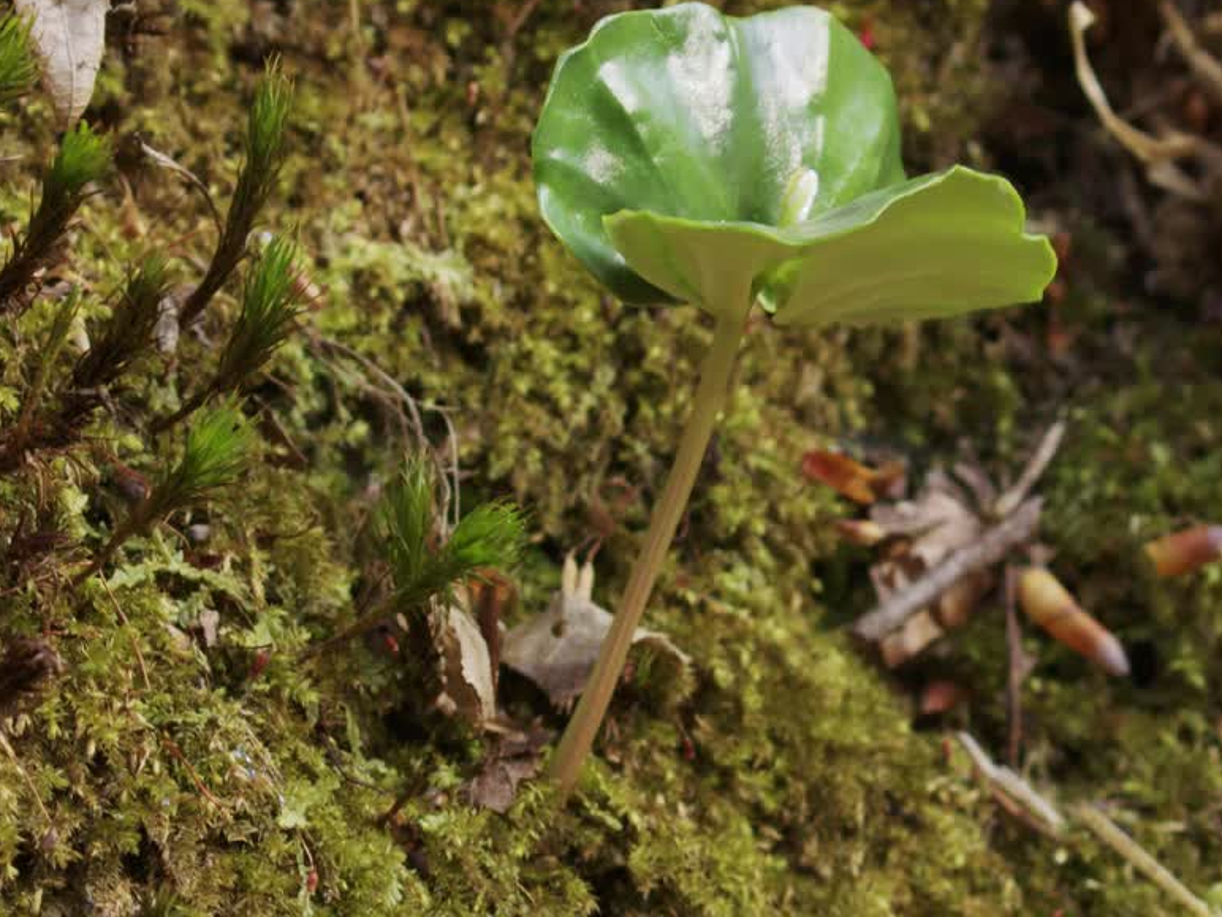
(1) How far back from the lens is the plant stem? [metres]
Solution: 0.167
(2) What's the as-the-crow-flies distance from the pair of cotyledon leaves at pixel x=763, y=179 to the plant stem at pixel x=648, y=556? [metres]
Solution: 0.035
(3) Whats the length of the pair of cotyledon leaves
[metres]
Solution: 0.046
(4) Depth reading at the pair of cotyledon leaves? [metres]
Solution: 0.167
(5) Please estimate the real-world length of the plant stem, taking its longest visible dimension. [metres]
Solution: 0.045
